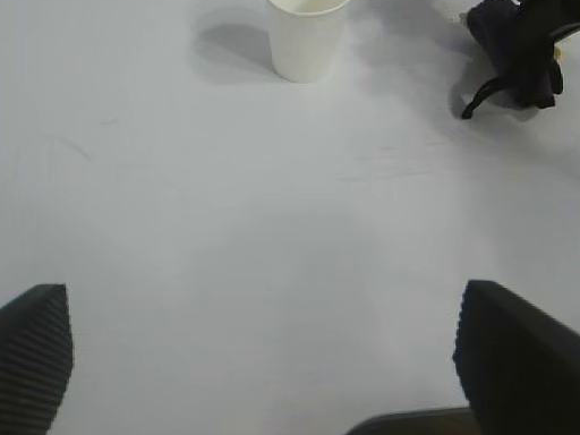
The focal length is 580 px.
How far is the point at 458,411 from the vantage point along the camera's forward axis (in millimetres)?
351

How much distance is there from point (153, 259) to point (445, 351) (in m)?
0.201

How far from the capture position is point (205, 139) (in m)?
0.460

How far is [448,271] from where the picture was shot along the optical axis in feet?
1.325

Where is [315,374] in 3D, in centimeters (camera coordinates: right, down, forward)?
(1.5, 9.6, 36.6)

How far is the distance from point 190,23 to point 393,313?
321 millimetres

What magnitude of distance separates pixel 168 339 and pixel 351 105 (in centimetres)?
23.8

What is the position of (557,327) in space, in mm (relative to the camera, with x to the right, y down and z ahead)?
(44, 18, 101)

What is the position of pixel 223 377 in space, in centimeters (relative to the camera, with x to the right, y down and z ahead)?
(-4.1, 9.8, 36.5)

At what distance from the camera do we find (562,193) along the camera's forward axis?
1.441 feet

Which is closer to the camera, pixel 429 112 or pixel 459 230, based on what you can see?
pixel 459 230

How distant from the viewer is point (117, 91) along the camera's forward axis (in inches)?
19.04

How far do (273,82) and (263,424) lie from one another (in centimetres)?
27.6

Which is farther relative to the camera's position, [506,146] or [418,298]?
[506,146]

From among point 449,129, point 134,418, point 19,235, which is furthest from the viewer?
point 449,129

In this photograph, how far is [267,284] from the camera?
39.6cm

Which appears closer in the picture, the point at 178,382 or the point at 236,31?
the point at 178,382

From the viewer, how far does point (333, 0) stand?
1.559 ft

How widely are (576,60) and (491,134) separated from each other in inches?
4.78

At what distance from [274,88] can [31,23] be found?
23.7 cm

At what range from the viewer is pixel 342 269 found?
0.404 m

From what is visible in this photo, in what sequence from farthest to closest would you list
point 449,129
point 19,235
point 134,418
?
point 449,129
point 19,235
point 134,418

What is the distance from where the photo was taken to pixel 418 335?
38.0 cm
